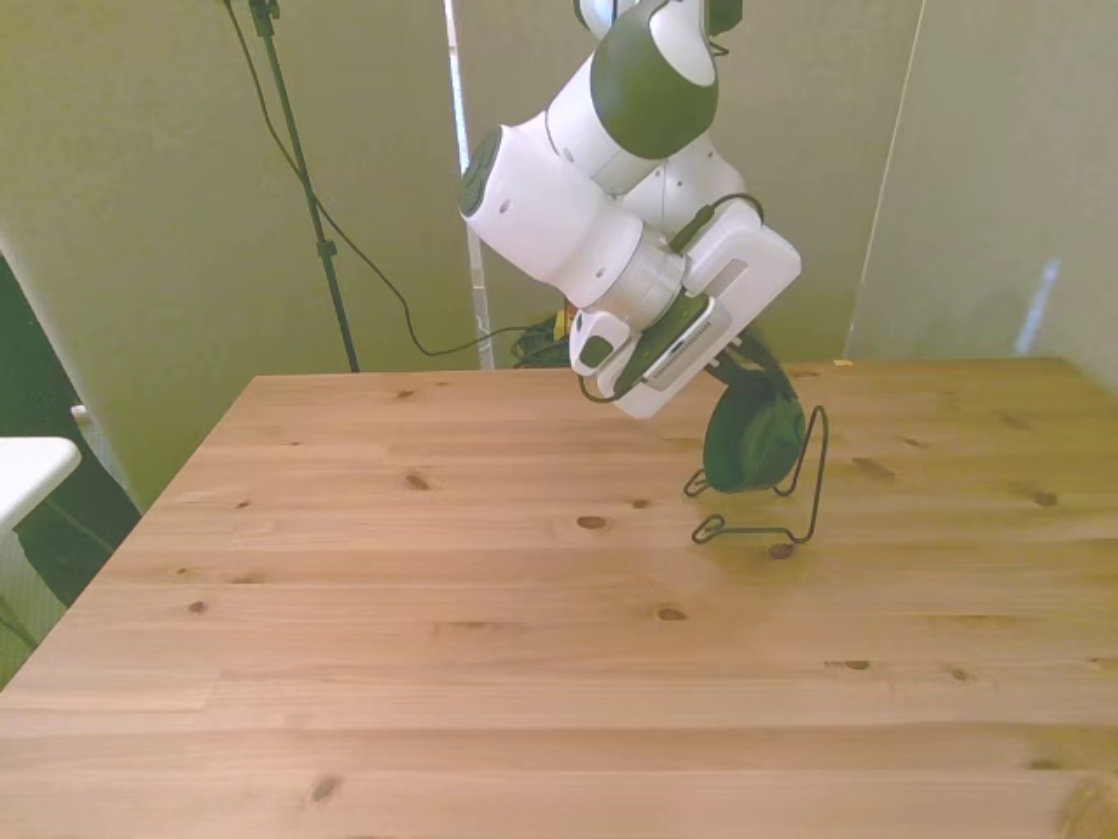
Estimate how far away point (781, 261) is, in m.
0.54
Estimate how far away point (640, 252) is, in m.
0.52
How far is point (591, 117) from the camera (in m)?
0.50
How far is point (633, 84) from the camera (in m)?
0.47
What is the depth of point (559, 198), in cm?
49.5
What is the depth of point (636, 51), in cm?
46.6
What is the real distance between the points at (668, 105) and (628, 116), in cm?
2.8
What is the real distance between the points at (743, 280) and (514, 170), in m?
0.20
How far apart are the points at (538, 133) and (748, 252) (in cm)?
18.7
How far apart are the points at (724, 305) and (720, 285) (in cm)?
1.7
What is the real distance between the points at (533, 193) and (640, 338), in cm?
15.6
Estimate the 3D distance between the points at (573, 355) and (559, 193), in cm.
14.3
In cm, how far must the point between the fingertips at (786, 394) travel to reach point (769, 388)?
2.5
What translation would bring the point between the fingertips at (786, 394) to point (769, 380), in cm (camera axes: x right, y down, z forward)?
-2.3, -1.2, -2.3
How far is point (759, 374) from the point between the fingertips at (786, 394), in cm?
4.6
